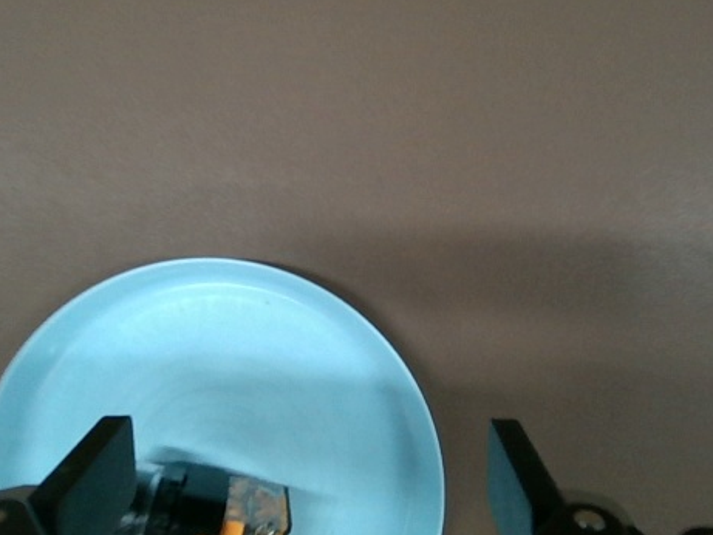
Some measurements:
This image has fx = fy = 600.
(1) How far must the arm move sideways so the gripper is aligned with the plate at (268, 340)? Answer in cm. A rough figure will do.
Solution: Around 2 centimetres left.
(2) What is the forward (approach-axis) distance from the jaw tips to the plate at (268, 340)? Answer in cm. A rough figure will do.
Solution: Around 8 centimetres to go.
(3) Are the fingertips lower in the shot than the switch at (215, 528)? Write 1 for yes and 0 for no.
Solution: 0.
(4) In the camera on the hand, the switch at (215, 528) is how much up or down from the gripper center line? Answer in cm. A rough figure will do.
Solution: Around 5 centimetres down, I think.
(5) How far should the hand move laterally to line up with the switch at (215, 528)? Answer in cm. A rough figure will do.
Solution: Estimate: 4 centimetres left.
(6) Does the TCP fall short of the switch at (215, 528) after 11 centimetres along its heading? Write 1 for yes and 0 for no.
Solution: 0
